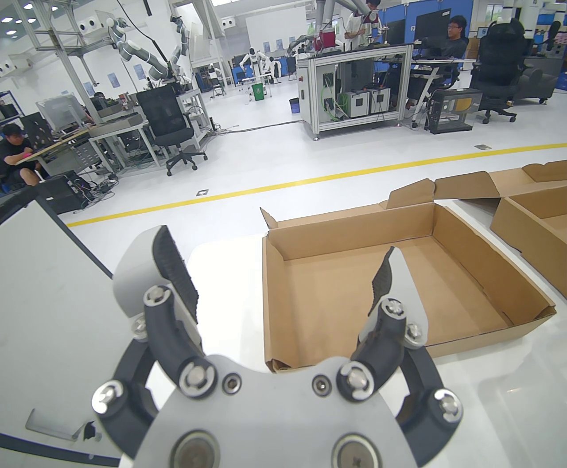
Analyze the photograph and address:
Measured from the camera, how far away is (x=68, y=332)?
407mm

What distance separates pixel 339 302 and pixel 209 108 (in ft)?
20.732

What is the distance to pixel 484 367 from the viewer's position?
0.738 ft

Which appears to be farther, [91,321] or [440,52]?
[440,52]

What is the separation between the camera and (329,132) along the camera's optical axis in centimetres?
298.8

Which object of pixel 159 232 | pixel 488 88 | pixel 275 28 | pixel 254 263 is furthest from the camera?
pixel 275 28

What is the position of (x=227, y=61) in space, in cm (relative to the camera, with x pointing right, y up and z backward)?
(-138.1, 498.8, -581.7)

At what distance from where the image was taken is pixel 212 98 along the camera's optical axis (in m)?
5.874

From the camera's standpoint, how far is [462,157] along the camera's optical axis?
1952 millimetres

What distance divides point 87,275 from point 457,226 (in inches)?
30.07

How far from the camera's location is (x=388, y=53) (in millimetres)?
2270

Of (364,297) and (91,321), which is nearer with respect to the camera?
(364,297)

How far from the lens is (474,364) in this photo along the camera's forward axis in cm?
23.1

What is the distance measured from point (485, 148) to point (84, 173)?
5.428 meters

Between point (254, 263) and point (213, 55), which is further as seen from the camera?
point (213, 55)

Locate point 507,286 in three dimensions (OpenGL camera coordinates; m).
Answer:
(0.304, -0.065, -0.256)

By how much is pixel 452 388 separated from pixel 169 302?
12.28 inches

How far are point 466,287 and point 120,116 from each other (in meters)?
4.499

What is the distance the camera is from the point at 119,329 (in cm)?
53.3

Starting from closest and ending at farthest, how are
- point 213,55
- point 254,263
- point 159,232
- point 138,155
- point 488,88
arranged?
point 159,232, point 254,263, point 488,88, point 138,155, point 213,55

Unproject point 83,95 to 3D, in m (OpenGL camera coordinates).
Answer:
(-3.143, 2.288, -3.162)

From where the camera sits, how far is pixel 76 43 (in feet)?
9.891

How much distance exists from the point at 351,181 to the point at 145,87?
150.13 inches
